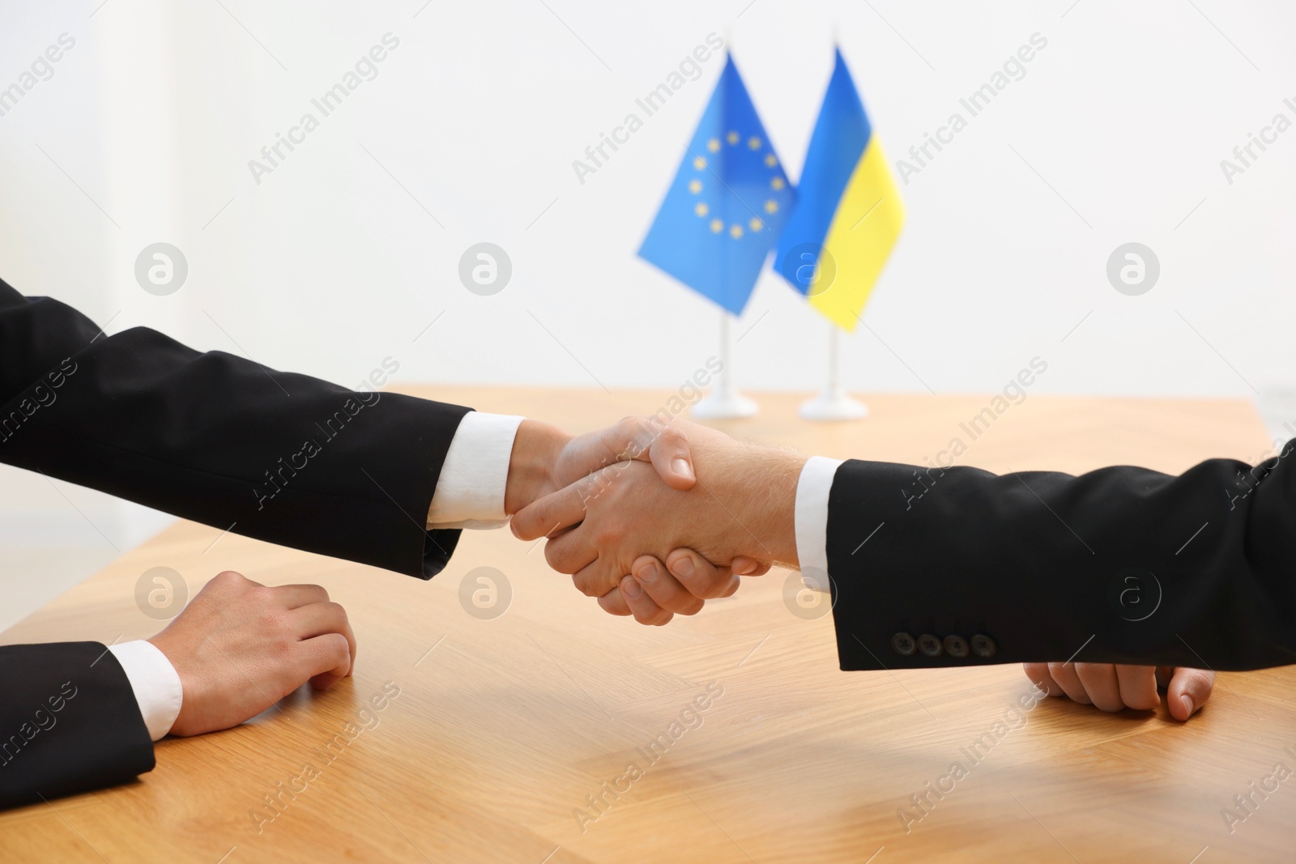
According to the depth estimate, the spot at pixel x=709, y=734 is 0.889 m from the camera.
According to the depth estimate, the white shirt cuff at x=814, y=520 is 0.967 m from the camera.
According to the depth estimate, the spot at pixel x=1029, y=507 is 0.891 m from the camera.
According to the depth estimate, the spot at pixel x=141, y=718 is 0.854 m from the camera.
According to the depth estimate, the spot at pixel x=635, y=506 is 1.084 m from the camera.
